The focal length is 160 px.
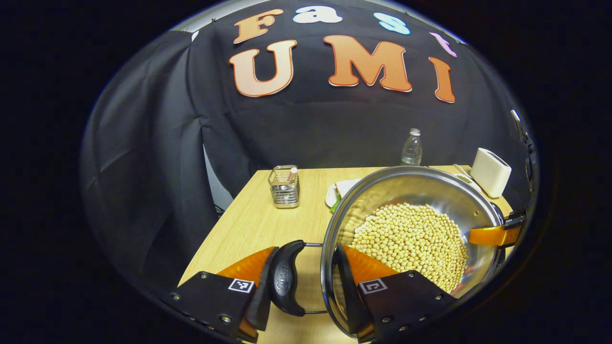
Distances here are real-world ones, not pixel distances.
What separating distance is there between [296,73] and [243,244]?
0.68m

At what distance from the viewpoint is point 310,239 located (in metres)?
0.31

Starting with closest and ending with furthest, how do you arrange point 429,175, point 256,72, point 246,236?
point 429,175 < point 246,236 < point 256,72

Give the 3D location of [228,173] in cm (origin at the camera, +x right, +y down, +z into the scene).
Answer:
(-40.1, -0.2, 71.7)

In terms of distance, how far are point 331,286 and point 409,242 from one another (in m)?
0.14

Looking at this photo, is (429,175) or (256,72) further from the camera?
(256,72)

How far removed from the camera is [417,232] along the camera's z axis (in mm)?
162

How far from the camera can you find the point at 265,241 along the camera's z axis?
311mm

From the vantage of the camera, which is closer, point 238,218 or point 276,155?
point 238,218

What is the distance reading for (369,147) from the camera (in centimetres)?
60.9

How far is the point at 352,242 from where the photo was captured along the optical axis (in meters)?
0.18

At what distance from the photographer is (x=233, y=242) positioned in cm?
30.7

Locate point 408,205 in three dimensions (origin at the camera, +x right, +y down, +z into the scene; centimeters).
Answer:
(17.3, 6.1, 20.7)

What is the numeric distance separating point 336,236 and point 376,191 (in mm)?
101

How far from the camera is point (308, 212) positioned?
1.310 feet

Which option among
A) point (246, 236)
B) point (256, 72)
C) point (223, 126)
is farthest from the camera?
point (223, 126)

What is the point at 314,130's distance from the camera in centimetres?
61.8

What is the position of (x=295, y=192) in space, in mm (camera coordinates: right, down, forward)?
(-28, 59, 413)

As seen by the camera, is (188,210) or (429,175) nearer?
(429,175)

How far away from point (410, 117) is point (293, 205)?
24.21 inches

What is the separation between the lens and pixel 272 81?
0.51 meters

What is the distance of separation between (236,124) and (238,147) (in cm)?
13.6

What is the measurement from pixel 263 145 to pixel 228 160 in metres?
0.20
